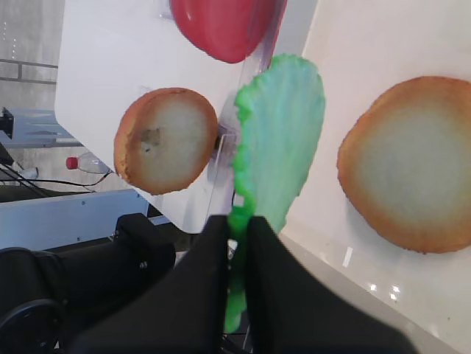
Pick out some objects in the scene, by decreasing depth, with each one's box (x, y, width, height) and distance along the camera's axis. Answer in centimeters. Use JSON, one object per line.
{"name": "plastic bottle", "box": [65, 152, 46, 22], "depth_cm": 95.9}
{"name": "red plastic object", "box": [65, 157, 13, 13], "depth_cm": 91.9}
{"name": "white tray", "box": [55, 0, 230, 233], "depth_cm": 47.6}
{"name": "brown toy bread bun", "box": [114, 88, 103, 107], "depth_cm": 29.4}
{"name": "red plastic object", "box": [170, 0, 105, 63], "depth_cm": 25.5}
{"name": "white tray", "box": [282, 0, 189, 353], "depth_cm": 24.6}
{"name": "brown toy bread bun", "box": [337, 77, 134, 176], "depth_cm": 21.0}

